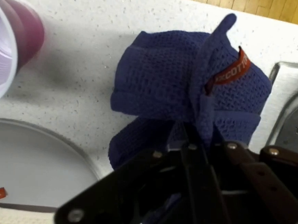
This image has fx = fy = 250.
Prompt: farther from camera: the spot at (178, 140) or the spot at (252, 24)?
Response: the spot at (252, 24)

Prompt: How far is it from the spot at (178, 140) over to the spot at (252, 24)?
Response: 20.9cm

Prompt: From where this photo was taken, how far away is the spot at (17, 23)?
Response: 17.4cm

Prompt: Who's farther from the camera here, the spot at (132, 89) or the spot at (81, 91)?
Response: the spot at (81, 91)

Prompt: The spot at (43, 5): less than 50cm from camera? Reply YES or NO.
Response: YES

Prompt: Q: distance between the spot at (81, 91) and the spot at (17, 23)?
Response: 12.5cm

Prompt: Based on this photo, what's the distance between the spot at (43, 5) and the spot at (14, 8)?
Response: 7.6cm

